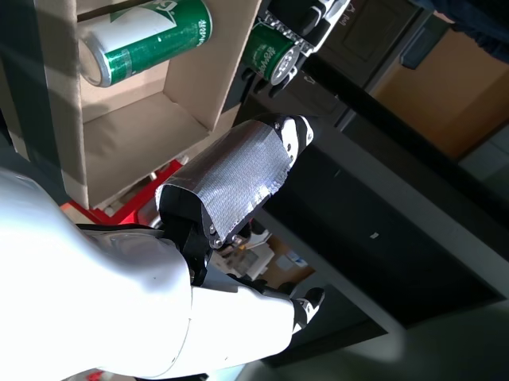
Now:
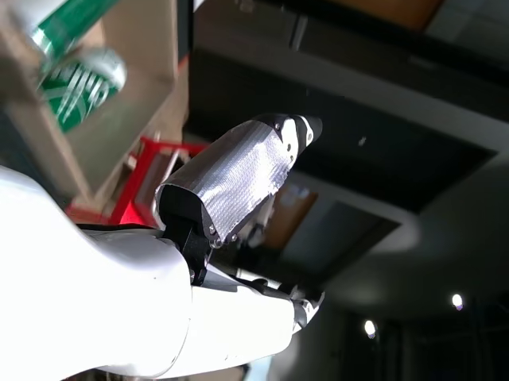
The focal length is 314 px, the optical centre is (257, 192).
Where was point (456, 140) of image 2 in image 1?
[467, 270]
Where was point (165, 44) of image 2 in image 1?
[215, 97]
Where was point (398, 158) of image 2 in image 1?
[404, 265]
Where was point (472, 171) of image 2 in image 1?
[474, 307]
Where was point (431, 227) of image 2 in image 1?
[416, 348]
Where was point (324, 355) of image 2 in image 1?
out of view
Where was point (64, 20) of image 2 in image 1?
[133, 54]
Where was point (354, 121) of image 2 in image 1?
[372, 214]
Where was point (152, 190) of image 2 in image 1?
hidden
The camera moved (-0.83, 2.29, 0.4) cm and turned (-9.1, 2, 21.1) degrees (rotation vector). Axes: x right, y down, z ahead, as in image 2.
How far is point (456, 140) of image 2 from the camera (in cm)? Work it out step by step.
In image 1: (467, 270)
Lens distortion: small
With the camera's turn undone = (467, 270) rotated by (9.1, -2, -21.1) degrees = (455, 143)
Parallax in y = 143 − 140 = 3 px, too small to triangulate
Estimated depth ≈ 203.8 cm
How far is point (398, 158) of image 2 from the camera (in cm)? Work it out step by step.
In image 1: (404, 265)
Lens distortion: small
With the camera's turn undone = (404, 265) rotated by (9.1, -2, -21.1) degrees = (397, 160)
Parallax in y = 160 − 158 = 2 px, too small to triangulate
Estimated depth ≈ 231.9 cm
